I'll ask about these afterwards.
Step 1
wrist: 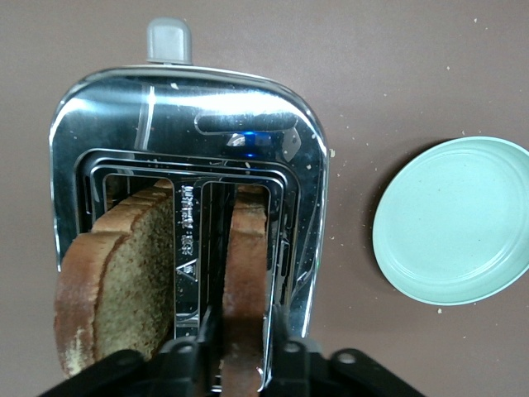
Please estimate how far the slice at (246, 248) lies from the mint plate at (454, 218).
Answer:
Around 31.3cm, point to point.
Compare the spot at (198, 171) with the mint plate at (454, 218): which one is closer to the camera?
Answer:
The spot at (198, 171), it seems.
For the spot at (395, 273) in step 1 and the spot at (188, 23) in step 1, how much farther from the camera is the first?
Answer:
6.6cm farther.
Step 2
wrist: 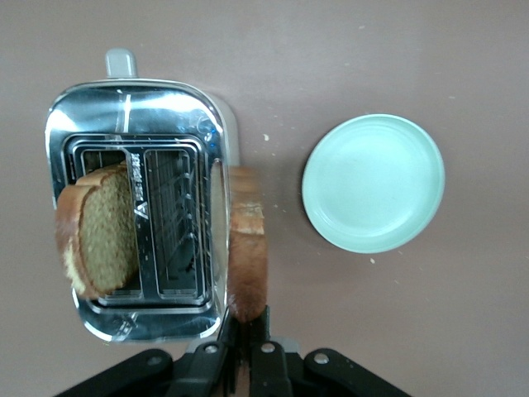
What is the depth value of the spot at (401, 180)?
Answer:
46.3cm or so.
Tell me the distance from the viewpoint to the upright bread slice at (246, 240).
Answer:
Close to 14.0cm.
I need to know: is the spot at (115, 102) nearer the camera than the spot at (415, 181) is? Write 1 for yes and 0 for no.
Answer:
1
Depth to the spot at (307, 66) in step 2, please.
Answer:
Maybe 42.2cm.
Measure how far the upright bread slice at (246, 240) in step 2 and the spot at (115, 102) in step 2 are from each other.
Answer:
It comes to 18.5cm.
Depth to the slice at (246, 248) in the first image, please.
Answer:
I'd estimate 15.0cm.
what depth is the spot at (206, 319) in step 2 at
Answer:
I'd say 31.2cm.
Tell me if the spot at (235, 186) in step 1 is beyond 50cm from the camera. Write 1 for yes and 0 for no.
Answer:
0
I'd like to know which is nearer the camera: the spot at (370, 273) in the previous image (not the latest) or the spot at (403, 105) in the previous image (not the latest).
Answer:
The spot at (403, 105) in the previous image (not the latest) is the nearer one.
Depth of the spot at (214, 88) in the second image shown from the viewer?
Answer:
Around 42.5cm.
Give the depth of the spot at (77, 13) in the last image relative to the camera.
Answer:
About 39.5cm.
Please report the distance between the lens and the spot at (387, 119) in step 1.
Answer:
33.9cm or so.
